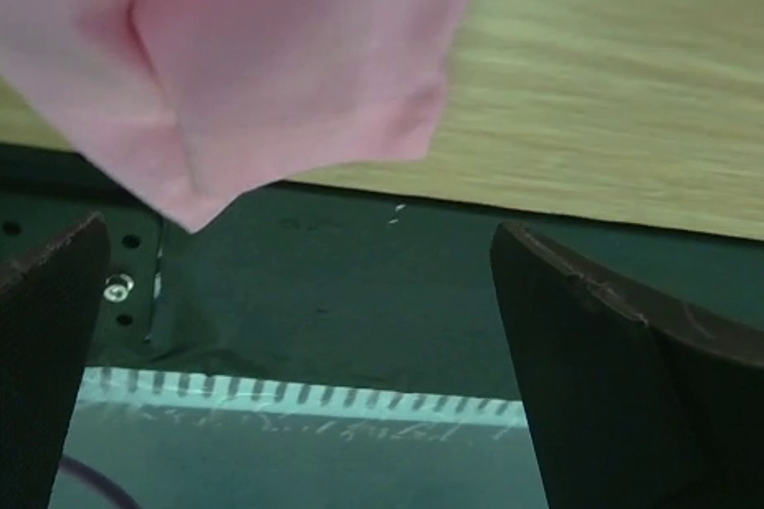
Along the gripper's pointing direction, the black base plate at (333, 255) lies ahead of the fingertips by 5.1cm.
